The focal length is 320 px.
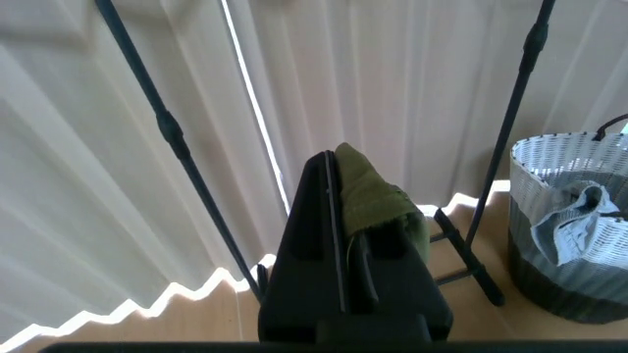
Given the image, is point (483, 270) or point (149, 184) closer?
point (149, 184)

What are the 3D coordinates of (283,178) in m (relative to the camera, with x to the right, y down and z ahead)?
(-0.079, 0.017, 0.968)

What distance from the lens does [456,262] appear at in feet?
3.82

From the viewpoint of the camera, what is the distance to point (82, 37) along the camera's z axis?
1.984 feet

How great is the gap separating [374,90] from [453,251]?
70.1 centimetres

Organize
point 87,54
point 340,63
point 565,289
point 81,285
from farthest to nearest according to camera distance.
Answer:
point 81,285, point 565,289, point 340,63, point 87,54

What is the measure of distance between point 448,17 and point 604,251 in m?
0.67

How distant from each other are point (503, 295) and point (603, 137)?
0.55m

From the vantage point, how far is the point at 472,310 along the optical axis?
3.408ft

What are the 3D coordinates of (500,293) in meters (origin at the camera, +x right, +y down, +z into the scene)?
(0.626, 0.397, 1.048)

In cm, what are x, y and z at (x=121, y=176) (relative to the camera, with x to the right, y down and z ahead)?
(-46.6, 0.8, 80.0)

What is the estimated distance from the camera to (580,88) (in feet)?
3.50

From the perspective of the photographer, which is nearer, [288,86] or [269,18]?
[269,18]

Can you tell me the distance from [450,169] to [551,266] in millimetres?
429

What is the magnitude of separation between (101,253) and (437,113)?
44.64 inches

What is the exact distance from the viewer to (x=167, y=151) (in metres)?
0.78

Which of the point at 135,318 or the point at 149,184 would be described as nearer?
the point at 149,184

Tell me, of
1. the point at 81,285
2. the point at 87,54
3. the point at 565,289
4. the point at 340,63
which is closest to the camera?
the point at 87,54

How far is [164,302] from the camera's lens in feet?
4.09

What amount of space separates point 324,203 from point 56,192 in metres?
0.99

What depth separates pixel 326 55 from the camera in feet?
2.42

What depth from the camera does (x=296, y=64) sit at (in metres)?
0.79

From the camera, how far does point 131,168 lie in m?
0.81
